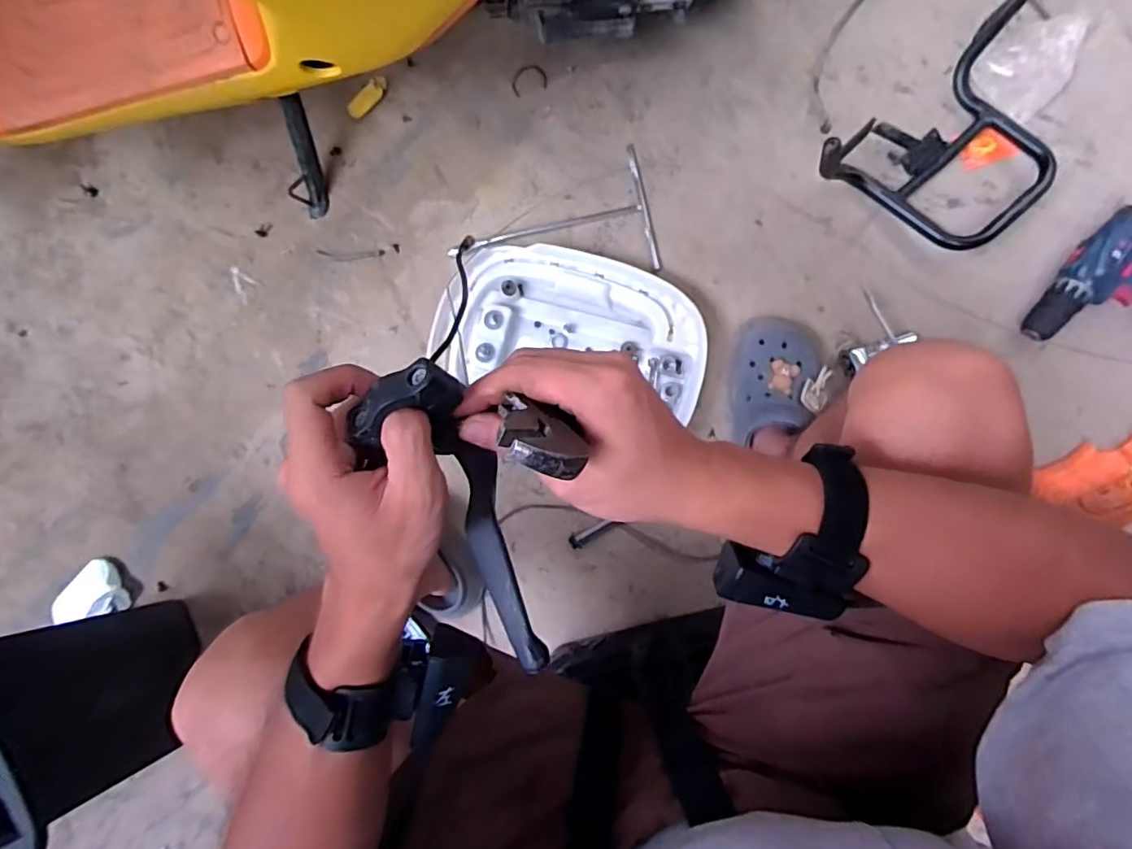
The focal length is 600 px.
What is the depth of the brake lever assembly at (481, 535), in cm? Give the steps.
Edges: (394, 371), (531, 672)
True span across the line of sight ≈ 16.5 cm
Span in pixels = √((531 - 394)² + (672 - 371)²) = 331 px
Depth = focal length · true span / span in pixels = 600 · 16.5 / 331 = 29.9 cm
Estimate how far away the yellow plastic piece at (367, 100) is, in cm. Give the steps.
Edges: (385, 77), (350, 117)
True span across the line of sight ≈ 7.8 cm
Span in pixels = √((385 - 350)² + (117 - 77)²) = 53 px
Depth = focal length · true span / span in pixels = 600 · 7.8 / 53 = 88.3 cm
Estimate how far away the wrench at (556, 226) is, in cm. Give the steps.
Edges: (464, 249), (662, 268)
True span across the line of sight ≈ 27.2 cm
Span in pixels = √((662 - 464)² + (268 - 249)²) = 199 px
Depth = focal length · true span / span in pixels = 600 · 27.2 / 199 = 82.0 cm
